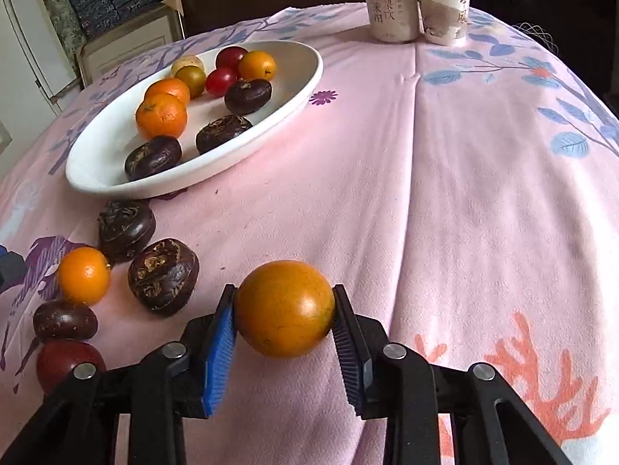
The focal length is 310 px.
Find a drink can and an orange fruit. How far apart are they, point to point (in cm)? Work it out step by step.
Drink can: at (389, 7), depth ≈ 28.1 cm
Orange fruit: at (285, 308), depth ≈ 9.8 cm
Difference across the image ≈ 30.0 cm
Depth difference = 28.1 − 9.8 = 18.3 cm
Distance = √(difference across the image² + depth difference²) = √(30.0² + 18.3²) = 35.1 cm
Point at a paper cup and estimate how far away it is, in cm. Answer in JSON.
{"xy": [444, 8], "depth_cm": 24.6}
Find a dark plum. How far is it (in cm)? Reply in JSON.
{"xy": [65, 320], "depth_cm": 12.5}
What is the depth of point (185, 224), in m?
0.193
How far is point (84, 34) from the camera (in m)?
1.170
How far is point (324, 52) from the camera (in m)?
0.329
